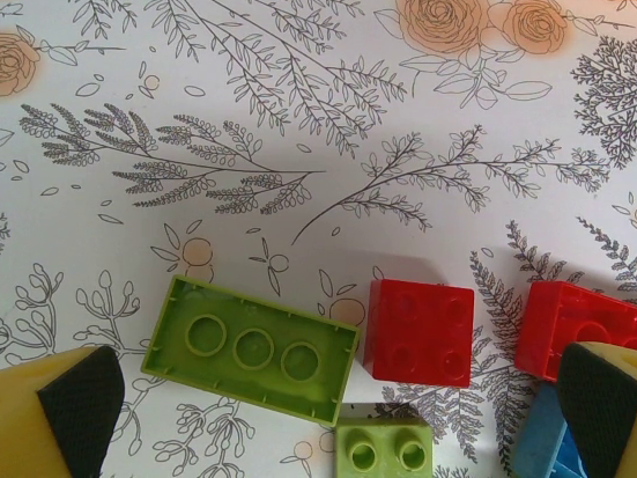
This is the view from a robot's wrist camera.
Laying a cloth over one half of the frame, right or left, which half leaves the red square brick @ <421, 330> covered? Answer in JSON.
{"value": "right"}

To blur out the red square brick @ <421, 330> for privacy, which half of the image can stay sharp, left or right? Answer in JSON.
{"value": "left"}

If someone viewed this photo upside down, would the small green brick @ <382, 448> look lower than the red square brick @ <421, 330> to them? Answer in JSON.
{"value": "no"}

